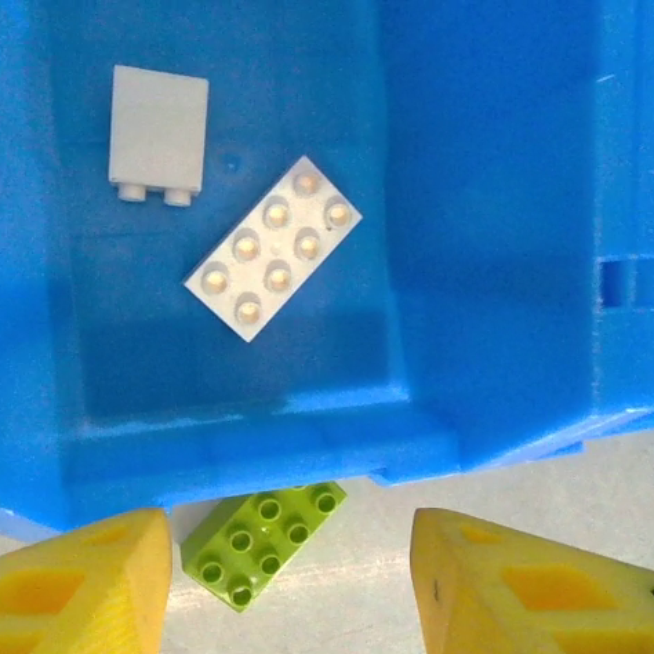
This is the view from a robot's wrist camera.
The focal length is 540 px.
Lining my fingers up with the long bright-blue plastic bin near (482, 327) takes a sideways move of 61 mm to the right.
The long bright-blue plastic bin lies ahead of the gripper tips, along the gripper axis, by 84 mm.
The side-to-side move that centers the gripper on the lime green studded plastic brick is 13 mm to the left.
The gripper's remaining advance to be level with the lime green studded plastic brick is 86 mm.
